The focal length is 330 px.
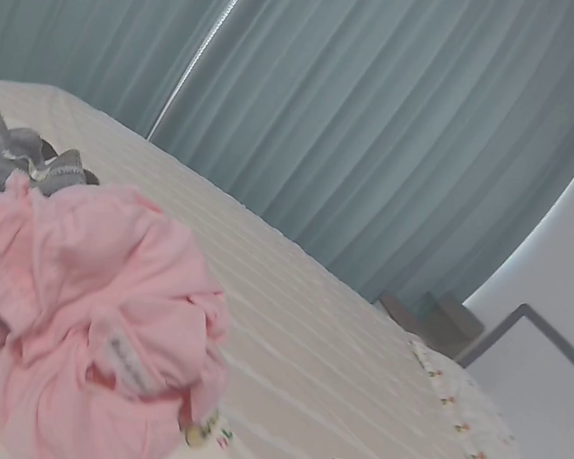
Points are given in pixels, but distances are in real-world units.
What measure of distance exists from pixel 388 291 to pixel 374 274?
12.3 centimetres

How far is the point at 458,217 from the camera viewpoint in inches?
60.34

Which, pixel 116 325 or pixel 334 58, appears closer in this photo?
pixel 116 325

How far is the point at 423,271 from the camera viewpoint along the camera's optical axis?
1593 millimetres

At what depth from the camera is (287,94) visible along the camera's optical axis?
130.9cm

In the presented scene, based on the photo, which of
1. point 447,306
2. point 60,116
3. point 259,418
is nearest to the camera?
point 259,418

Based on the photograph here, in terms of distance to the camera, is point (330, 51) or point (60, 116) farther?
point (330, 51)

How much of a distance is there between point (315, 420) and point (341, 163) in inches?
45.97

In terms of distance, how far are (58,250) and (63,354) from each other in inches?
2.24

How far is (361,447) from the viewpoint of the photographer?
0.39m

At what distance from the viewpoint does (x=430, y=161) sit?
144.4cm

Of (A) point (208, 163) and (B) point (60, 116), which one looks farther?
(A) point (208, 163)

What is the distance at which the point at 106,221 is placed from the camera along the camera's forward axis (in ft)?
0.57

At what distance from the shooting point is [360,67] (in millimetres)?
1311

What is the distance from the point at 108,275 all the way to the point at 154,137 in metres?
1.26

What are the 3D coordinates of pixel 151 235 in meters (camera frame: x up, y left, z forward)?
(-0.002, 0.092, 0.213)

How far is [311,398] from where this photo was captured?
40.0 cm

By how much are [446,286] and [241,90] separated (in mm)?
1296

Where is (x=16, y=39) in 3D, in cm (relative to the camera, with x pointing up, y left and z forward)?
(97.1, 111.3, 109.0)

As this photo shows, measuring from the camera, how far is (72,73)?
1.17 m

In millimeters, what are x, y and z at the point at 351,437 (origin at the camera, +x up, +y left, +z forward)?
(-264, -103, 390)

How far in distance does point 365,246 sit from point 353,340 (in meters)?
0.83

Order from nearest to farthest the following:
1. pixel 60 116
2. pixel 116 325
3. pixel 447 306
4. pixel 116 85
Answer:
pixel 116 325 < pixel 60 116 < pixel 116 85 < pixel 447 306
